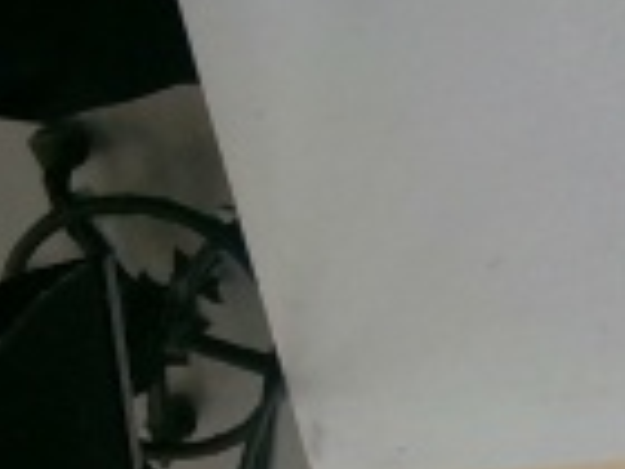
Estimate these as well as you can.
**Question:** Determine the distance from pixel column 537, row 42 to pixel column 194, row 305.
[a] 39.0 centimeters [b] 83.5 centimeters
**Answer:** b

**Question:** Determine the distance from pixel column 604, row 395 to pixel column 216, row 225.
[a] 360.1 centimeters [b] 208.4 centimeters [c] 120.6 centimeters [d] 69.8 centimeters
**Answer:** d

**Question:** Determine the distance from pixel column 212, row 377 to pixel column 6, row 149.
[a] 62.2 centimeters [b] 36.8 centimeters [c] 104.9 centimeters
**Answer:** b

**Question:** Please tell me the depth of pixel column 194, row 305 as seen from the camera.
[a] 70.0 centimeters [b] 114.1 centimeters
**Answer:** b

**Question:** Compare the depth of pixel column 212, row 377 and pixel column 604, row 395. Which is farther?
[a] pixel column 604, row 395 [b] pixel column 212, row 377
**Answer:** b

**Question:** Tell me the distance between the camera and pixel column 537, row 42.
[a] 53.4 centimeters [b] 82.0 centimeters [c] 34.8 centimeters [d] 126.0 centimeters
**Answer:** c

**Question:** What depth does the camera see pixel column 216, row 225 at?
[a] 220.3 centimeters [b] 51.1 centimeters [c] 457.5 centimeters [d] 106.1 centimeters
**Answer:** d

